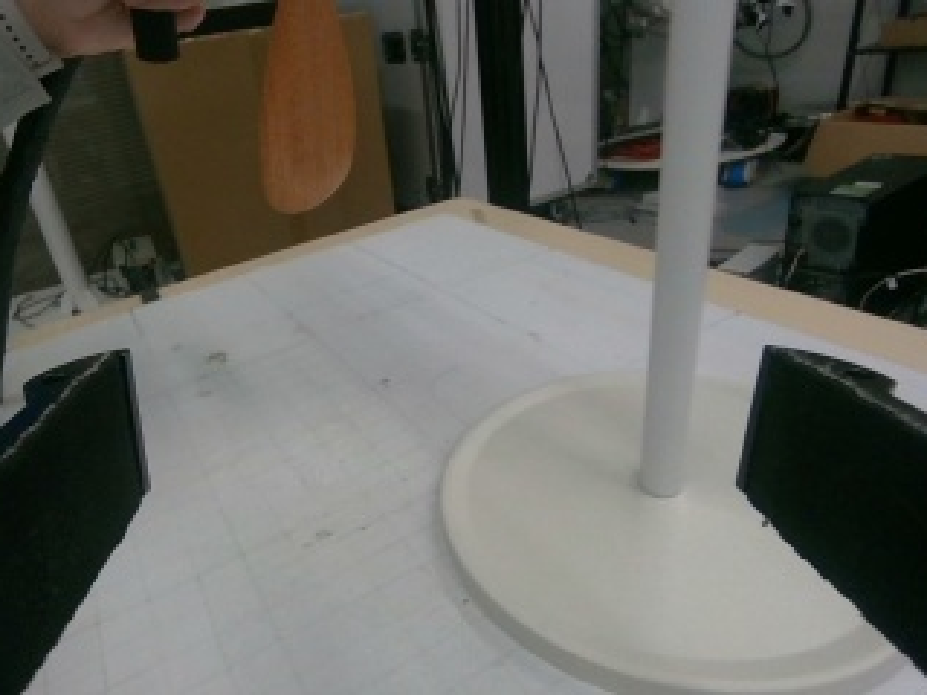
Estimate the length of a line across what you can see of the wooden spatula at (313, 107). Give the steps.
Real size: about 4.4 cm
Opposite edges: (265, 107), (354, 107)
Size in pixels = 354 - 265 = 89 px
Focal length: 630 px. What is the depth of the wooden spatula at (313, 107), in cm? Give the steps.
Distance = focal length * real size / size in pixels = 630 * 4.4 / 89 = 31.1 cm
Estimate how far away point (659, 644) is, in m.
0.228
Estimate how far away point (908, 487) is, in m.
0.065
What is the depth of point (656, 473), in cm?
28.7
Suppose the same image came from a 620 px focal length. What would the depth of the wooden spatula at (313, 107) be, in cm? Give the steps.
Distance = focal length * real size / size in pixels = 620 * 4.4 / 89 = 30.7 cm
